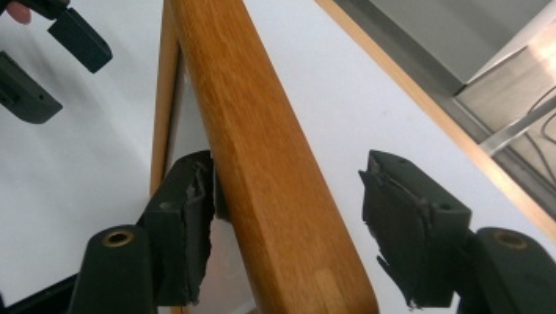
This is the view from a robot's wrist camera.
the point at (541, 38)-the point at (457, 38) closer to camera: point at (457, 38)
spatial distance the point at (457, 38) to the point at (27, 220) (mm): 1762
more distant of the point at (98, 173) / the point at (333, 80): point at (333, 80)
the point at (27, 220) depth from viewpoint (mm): 204
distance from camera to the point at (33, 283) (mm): 188
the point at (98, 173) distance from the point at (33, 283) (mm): 79
